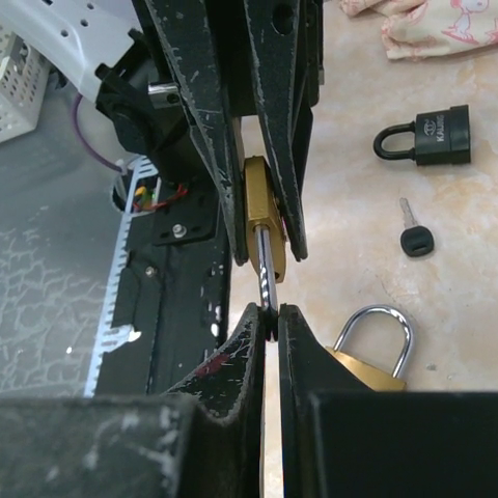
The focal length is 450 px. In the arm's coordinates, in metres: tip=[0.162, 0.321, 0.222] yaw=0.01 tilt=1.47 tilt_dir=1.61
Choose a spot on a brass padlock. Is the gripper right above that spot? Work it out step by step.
Brass padlock: pixel (380, 378)
Going straight down, the gripper lands at: (362, 439)
Offset right in the picture: about 0.017 m
Offset up in the picture: about 0.038 m
Picture right, in the arm's axes = (cos(yaw), sin(yaw)) = (cos(0.01), sin(0.01)) = (1.000, 0.010)
Picture up, in the arm's axes = (-sin(yaw), cos(yaw)) = (-0.010, 1.000)
Move = offset right * picture right + offset up * picture up = 0.017 * (1.000, 0.010) + 0.038 * (-0.010, 1.000) = (0.017, 0.038) m
New position = tip + move = (0.162, 0.321) + (0.017, 0.038) = (0.179, 0.359) m
Length of the move = sqrt(0.017^2 + 0.038^2) = 0.042 m
Lined up (within 0.02 m)? 0.042 >= 0.02, so no
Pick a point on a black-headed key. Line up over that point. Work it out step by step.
Black-headed key: pixel (417, 239)
Going straight down, the gripper lands at: (362, 439)
Offset right in the picture: about 0.061 m
Offset up in the picture: about 0.153 m
Picture right, in the arm's axes = (cos(yaw), sin(yaw)) = (cos(0.01), sin(0.01)) = (1.000, 0.010)
Picture up, in the arm's axes = (-sin(yaw), cos(yaw)) = (-0.010, 1.000)
Move = offset right * picture right + offset up * picture up = 0.061 * (1.000, 0.010) + 0.153 * (-0.010, 1.000) = (0.059, 0.154) m
New position = tip + move = (0.162, 0.321) + (0.059, 0.154) = (0.221, 0.475) m
Length of the move = sqrt(0.059^2 + 0.154^2) = 0.165 m
Already lined up (within 0.02 m)? 0.165 >= 0.02, so no
